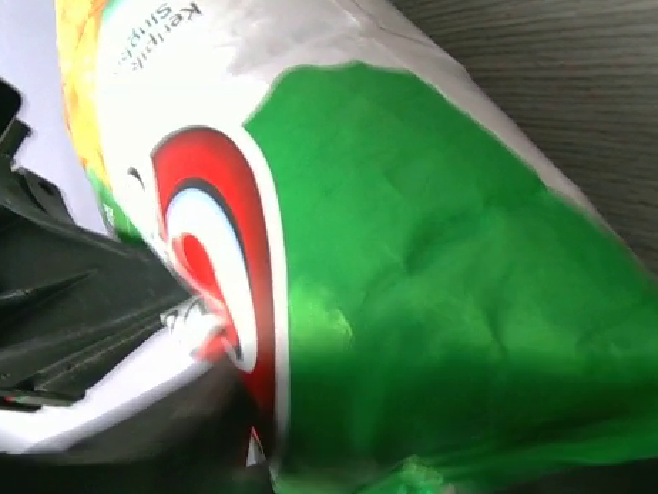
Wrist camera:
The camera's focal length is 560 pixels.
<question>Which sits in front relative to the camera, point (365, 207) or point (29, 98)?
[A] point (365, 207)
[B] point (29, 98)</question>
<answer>[A]</answer>
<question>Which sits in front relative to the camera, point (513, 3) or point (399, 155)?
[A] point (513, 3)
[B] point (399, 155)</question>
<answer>[B]</answer>
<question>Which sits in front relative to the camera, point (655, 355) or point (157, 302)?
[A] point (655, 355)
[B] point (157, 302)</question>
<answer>[A]</answer>
